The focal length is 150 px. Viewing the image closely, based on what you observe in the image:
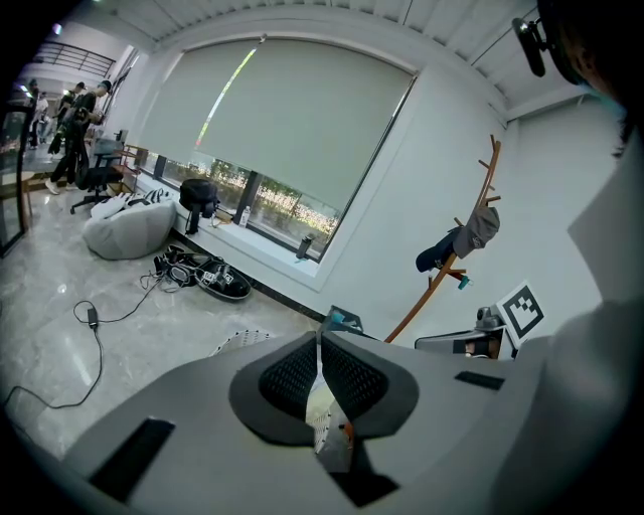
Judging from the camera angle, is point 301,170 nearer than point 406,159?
No

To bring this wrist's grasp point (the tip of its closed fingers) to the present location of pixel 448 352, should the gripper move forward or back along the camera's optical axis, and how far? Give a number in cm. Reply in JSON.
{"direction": "forward", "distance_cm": 3.3}

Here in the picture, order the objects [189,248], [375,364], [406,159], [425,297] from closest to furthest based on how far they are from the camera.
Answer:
[375,364]
[425,297]
[406,159]
[189,248]

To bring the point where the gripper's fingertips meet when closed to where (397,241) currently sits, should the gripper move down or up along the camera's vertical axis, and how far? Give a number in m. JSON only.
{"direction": "up", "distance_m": 0.170}

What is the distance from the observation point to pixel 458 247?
20.85 inches

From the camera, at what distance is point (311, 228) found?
143.7cm

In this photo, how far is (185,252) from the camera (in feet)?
3.637

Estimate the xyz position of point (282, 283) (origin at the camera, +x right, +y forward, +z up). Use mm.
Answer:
(-301, 1253, -213)

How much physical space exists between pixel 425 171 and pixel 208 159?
2.056 meters

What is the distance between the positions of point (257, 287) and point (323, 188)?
1.023 metres

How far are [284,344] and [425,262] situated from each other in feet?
2.566

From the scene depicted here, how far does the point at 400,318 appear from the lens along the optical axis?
1.171 metres

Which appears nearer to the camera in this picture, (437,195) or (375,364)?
(375,364)

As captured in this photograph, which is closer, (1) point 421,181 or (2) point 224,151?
(1) point 421,181

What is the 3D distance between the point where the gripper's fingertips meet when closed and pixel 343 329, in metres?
1.012

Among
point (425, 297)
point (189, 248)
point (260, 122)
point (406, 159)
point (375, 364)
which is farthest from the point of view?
point (189, 248)

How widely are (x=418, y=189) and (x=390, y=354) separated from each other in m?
1.203

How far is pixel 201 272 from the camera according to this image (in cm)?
92.9

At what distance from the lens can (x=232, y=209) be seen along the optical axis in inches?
56.65

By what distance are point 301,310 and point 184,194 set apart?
4.828ft

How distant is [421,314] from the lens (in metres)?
1.140

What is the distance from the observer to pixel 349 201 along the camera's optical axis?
117.8 cm

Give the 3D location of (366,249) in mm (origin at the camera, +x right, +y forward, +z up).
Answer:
(356, 1078, 59)

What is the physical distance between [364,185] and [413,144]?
1.619 feet

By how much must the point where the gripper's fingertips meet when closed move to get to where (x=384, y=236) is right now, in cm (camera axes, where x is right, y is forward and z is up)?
(47.2, 92.2, 20.6)

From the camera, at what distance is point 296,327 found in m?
1.147

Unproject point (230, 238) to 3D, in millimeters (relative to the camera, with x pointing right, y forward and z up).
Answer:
(-734, 1178, 162)
